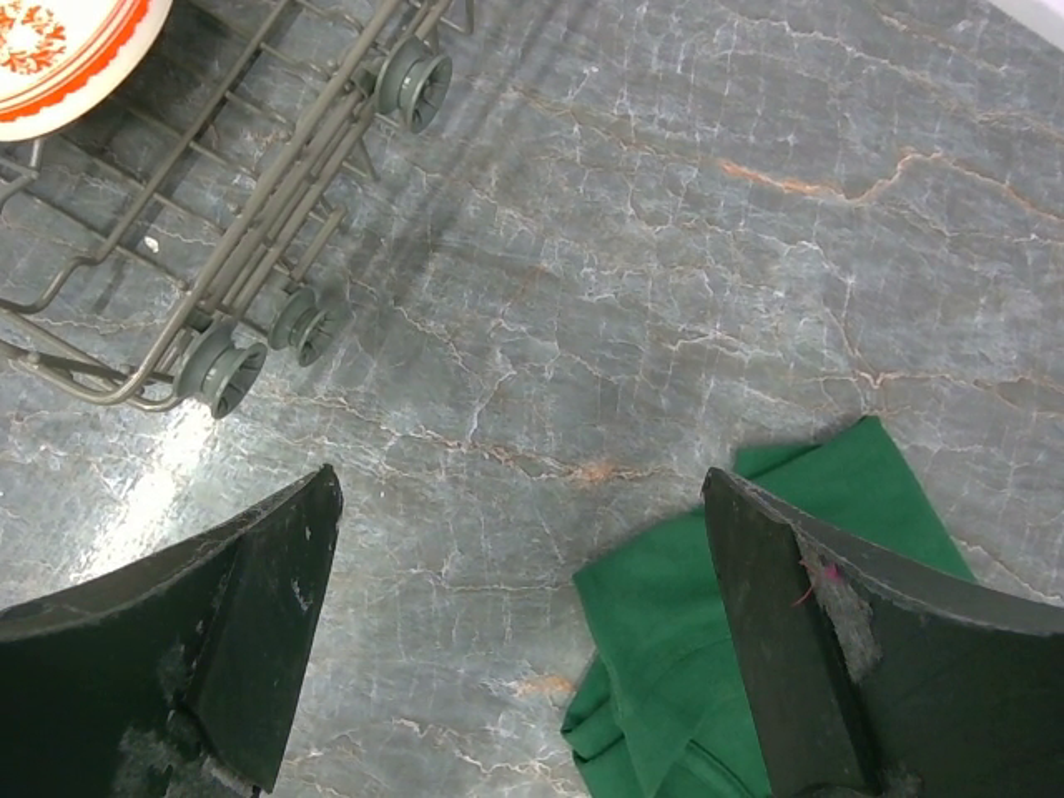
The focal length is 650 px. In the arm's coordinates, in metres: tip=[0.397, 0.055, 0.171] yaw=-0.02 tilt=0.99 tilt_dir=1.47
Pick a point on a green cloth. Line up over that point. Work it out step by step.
Green cloth: at (659, 724)
Going straight down, the gripper lands at: (484, 486)
Gap right in the picture: about 0.071 m
Gap up in the picture: about -0.099 m
Picture right, in the arm's axes = (cos(yaw), sin(yaw)) = (cos(-0.02), sin(-0.02)) = (1.000, -0.020)
Picture up, in the arm's axes = (-sin(yaw), cos(yaw)) = (0.020, 1.000)
Move = gap right * picture right + gap up * picture up = 0.071 * (1.000, -0.020) + (-0.099) * (0.020, 1.000) = (0.069, -0.100) m
Target = tip + move = (0.397, 0.055) + (0.069, -0.100) = (0.466, -0.045) m
Length of the move = sqrt(0.069^2 + (-0.100)^2) = 0.121 m
Lined up before moving (within 0.02 m)? 0.121 >= 0.02, so no
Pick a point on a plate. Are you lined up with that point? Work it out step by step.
Plate: at (68, 50)
Going straight down, the gripper lands at: (484, 486)
Gap right in the picture: about -0.158 m
Gap up in the picture: about 0.163 m
Picture right, in the arm's axes = (cos(yaw), sin(yaw)) = (cos(-0.02), sin(-0.02)) = (1.000, -0.020)
Picture up, in the arm's axes = (-sin(yaw), cos(yaw)) = (0.020, 1.000)
Move = gap right * picture right + gap up * picture up = -0.158 * (1.000, -0.020) + 0.163 * (0.020, 1.000) = (-0.155, 0.166) m
Target = tip + move = (0.397, 0.055) + (-0.155, 0.166) = (0.242, 0.221) m
Length of the move = sqrt((-0.155)^2 + 0.166^2) = 0.227 m
Lined up (within 0.02 m)? 0.227 >= 0.02, so no
